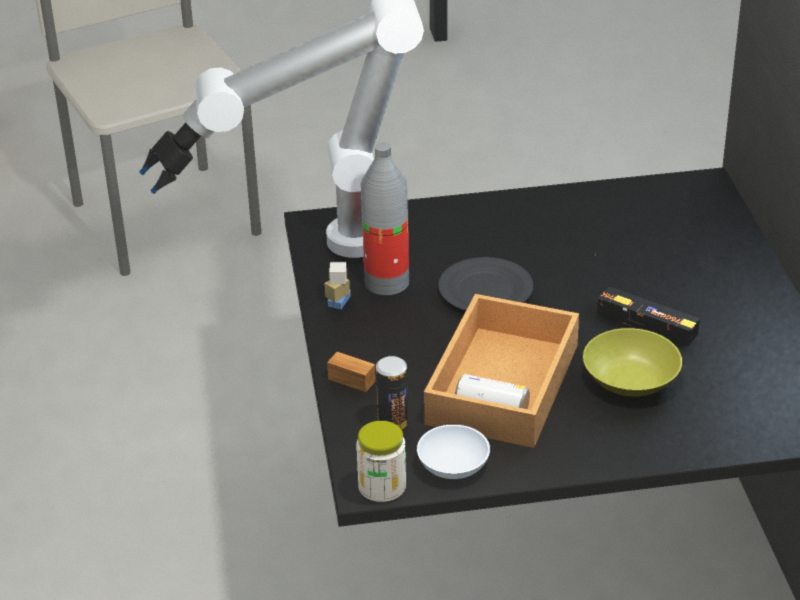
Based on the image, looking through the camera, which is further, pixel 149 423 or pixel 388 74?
pixel 149 423

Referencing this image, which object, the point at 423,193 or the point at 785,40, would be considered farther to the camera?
the point at 423,193

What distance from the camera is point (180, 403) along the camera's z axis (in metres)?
3.98

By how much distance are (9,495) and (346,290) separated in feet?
3.41

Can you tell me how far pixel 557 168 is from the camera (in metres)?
4.78

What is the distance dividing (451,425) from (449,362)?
0.498 ft

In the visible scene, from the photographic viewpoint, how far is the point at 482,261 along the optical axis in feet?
10.84

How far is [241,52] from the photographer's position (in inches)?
211.88

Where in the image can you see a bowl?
(632, 361)

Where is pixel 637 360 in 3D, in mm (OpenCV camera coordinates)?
(436, 111, 3053)

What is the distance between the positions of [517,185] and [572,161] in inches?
8.13

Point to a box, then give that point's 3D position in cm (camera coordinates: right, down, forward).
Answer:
(648, 316), at (46.5, 3.1, 311.0)

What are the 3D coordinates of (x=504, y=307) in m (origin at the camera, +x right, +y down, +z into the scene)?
(0.195, 0.014, 3.097)

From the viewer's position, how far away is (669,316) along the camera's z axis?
310.6 centimetres

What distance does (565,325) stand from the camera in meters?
3.07

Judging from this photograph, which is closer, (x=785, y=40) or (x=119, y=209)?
(x=785, y=40)

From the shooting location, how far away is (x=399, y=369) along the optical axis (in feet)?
9.34

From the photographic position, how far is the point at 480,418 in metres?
2.88

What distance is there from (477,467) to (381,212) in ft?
1.92
